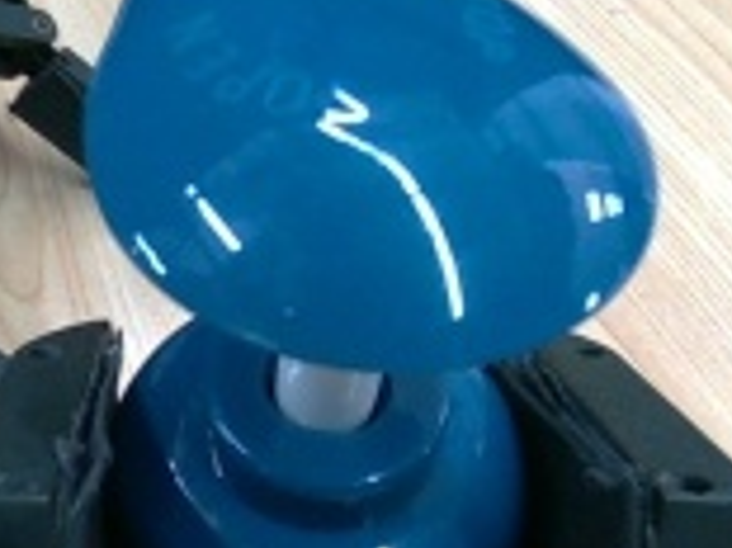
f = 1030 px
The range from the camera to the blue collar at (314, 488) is 7 centimetres.
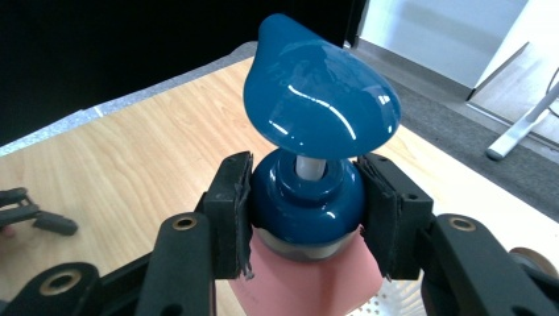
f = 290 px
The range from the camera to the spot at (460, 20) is 136 centimetres.
